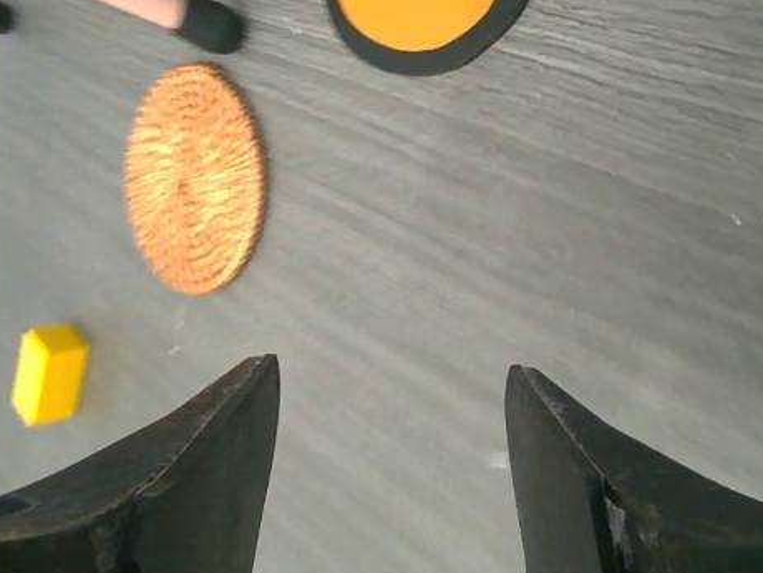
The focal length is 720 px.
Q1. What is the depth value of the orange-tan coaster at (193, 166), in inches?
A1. roughly 12.5in

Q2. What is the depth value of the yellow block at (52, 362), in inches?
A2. roughly 15.3in

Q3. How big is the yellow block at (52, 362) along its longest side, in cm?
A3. roughly 5.8cm

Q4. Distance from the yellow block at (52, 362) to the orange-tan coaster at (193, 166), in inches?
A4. roughly 6.0in

